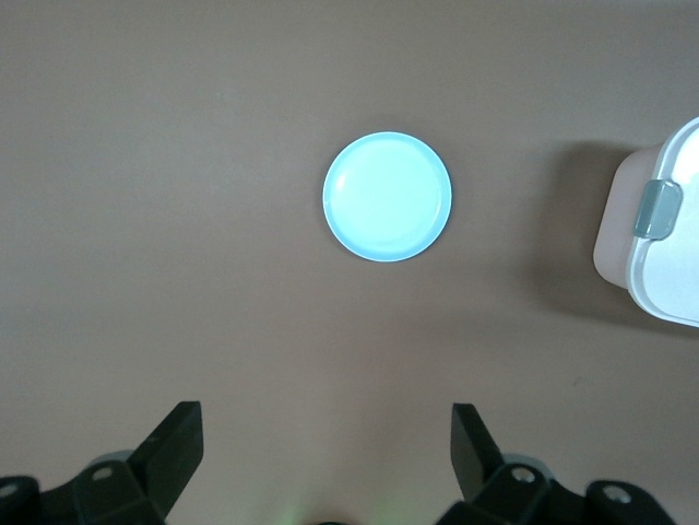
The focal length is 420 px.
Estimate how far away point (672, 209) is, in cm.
46.6
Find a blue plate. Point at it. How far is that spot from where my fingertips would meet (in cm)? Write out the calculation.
Where the fingertips would meet: at (326, 427), depth ~ 16.4 cm
Blue plate: at (387, 190), depth ~ 62.4 cm
Forward = object depth - fingertip depth = 62.4 - 16.4 = 46.0 cm
Right of the fingertips ~ 6.1 cm
Down from the fingertips ~ -17.4 cm
Total distance = sqrt(forward**2 + right**2 + down**2) = sqrt(46.0**2 + 6.1**2 + (-17.4)**2) = 49.6 cm
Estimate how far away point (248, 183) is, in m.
0.637
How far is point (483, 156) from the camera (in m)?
0.617
